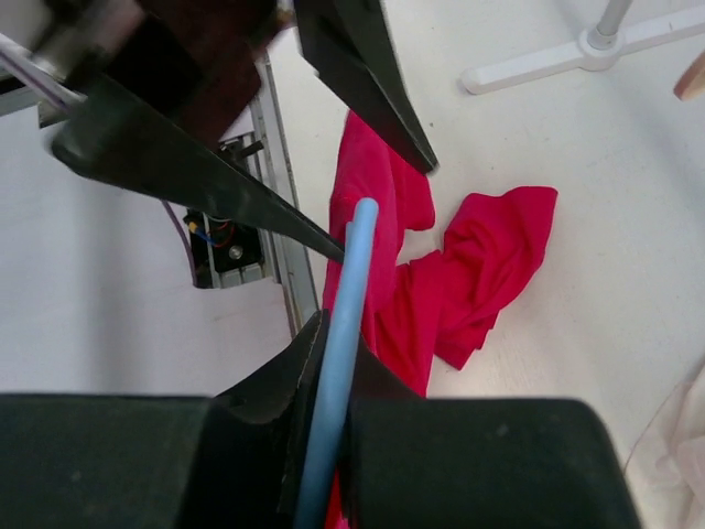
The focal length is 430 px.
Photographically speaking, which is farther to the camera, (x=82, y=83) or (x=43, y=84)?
(x=43, y=84)

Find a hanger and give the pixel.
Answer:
(355, 248)

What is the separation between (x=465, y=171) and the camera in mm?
576

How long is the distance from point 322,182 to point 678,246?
0.45 m

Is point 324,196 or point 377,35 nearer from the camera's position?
point 377,35

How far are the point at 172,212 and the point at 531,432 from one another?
0.67 metres

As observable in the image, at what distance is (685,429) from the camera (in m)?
0.43

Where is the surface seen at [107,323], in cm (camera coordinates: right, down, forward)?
(-34.9, 7.5, 60.9)

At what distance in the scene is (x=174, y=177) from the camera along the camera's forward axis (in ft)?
0.40

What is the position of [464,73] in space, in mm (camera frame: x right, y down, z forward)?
(156, -277, 601)

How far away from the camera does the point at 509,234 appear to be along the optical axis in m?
0.50

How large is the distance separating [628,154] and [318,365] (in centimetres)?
59.8

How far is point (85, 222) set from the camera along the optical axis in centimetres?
66.5

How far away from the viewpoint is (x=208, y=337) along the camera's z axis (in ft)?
1.88

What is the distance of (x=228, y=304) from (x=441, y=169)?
34.0cm

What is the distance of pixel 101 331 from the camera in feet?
1.99

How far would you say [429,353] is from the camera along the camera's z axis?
47.6 centimetres

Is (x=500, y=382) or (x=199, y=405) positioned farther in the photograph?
(x=500, y=382)
